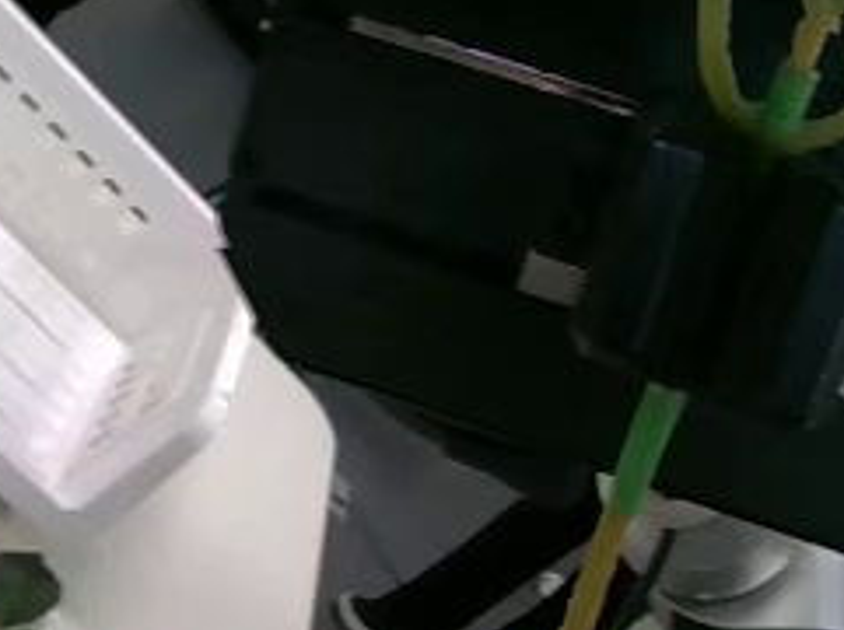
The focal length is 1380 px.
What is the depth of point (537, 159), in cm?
18.5
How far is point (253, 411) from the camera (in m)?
1.06
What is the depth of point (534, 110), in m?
0.18
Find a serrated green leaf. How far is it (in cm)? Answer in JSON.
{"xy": [19, 582], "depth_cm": 69.4}
